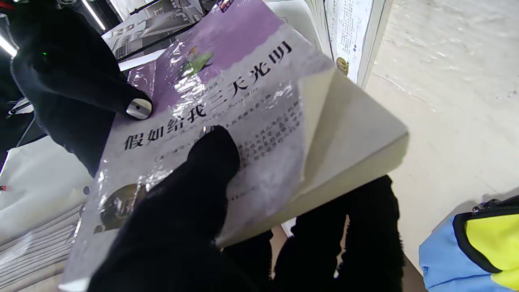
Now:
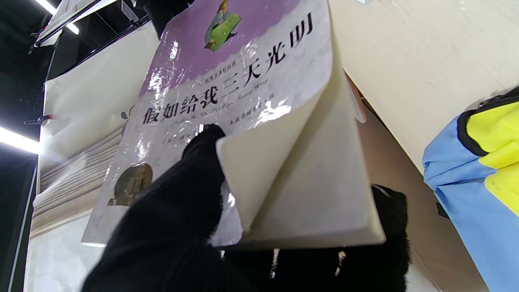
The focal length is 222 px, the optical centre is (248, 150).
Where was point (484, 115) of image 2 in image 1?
[484, 223]
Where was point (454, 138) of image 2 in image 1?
[455, 246]
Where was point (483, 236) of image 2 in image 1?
out of view
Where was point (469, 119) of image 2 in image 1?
[467, 225]
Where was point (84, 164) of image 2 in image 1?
[25, 249]
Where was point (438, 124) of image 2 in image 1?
[427, 217]
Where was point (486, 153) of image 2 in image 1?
[499, 271]
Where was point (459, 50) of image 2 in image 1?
[436, 147]
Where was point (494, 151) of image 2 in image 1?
[508, 270]
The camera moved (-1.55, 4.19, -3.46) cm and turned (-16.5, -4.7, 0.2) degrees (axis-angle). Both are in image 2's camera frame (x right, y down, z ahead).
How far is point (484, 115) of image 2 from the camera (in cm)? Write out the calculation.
Match in image 1: (484, 223)
Lens distortion: too large to triangulate
Estimated depth: about 20.6 cm
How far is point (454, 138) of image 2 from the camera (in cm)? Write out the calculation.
Match in image 1: (455, 246)
Lens distortion: small
Corrected for the turn = (455, 246) rotated by (16.5, 4.7, -0.2) degrees = (473, 181)
Disparity in y = 181 - 138 = 43 px
Pixels from centre = 181 - 150 = 31 px
Depth = (focal length * move down - pixels from centre * move ahead) / disparity = (222 * 4.19 - 31 * (-3.46)) / 43 = (930.18 - (-107.26)) / 43 = 1037.44 / 43 = 24.1 cm
